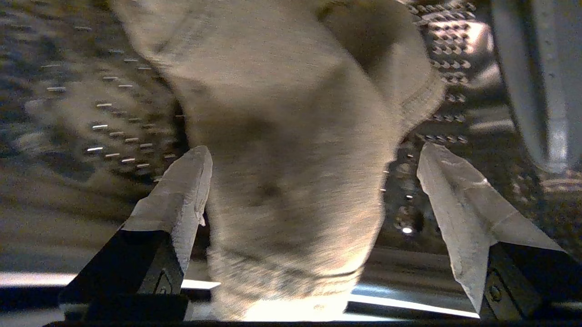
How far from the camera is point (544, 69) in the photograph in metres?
0.256

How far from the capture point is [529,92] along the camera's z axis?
0.266 m

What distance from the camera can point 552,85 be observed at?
0.826 feet

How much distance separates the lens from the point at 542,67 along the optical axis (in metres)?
0.258

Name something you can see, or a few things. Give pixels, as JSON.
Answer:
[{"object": "perforated drum", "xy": [90, 113]}]

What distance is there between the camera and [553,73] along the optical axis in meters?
0.252
